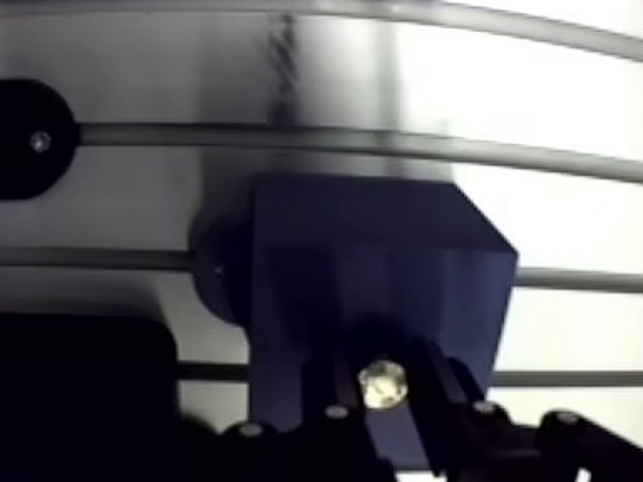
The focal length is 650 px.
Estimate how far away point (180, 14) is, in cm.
20.3
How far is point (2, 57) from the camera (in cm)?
20.8
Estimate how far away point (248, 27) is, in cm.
20.5
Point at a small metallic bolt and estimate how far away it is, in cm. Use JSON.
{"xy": [384, 375], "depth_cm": 17.3}
